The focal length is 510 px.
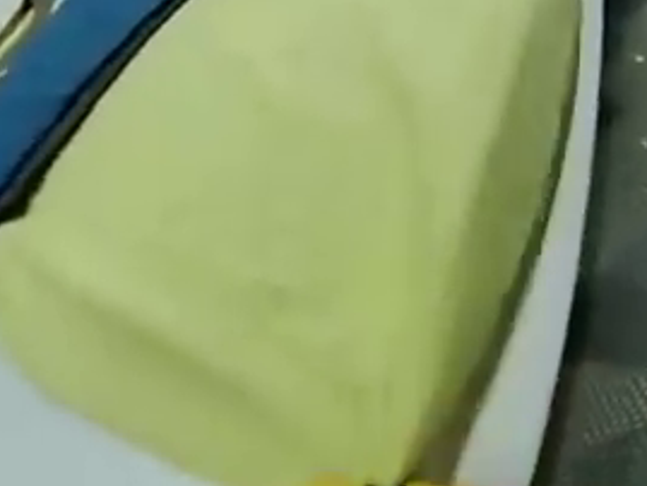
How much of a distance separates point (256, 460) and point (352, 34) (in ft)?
0.683

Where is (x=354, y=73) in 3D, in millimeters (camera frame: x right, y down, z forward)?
(13, -81, 236)

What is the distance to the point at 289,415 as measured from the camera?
0.509 feet

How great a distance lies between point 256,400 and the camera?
16.0 cm

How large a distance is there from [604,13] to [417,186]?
17.9 cm

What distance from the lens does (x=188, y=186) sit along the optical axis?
0.214 metres

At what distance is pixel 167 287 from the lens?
18.9 centimetres

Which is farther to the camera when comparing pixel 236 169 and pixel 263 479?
pixel 236 169

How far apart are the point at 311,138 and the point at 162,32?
0.146m

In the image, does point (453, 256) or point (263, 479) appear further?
point (453, 256)

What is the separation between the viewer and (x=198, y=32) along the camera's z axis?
0.277m

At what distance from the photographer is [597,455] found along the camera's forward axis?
125mm

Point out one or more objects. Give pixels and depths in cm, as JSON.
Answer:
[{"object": "yellow garment", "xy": [316, 184], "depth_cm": 20.3}]

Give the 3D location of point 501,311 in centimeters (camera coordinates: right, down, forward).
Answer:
(5.9, 2.3, 16.2)

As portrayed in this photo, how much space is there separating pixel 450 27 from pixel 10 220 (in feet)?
0.803

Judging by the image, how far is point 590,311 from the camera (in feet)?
0.519

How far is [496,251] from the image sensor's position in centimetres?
16.9

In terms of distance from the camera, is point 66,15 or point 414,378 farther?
point 66,15
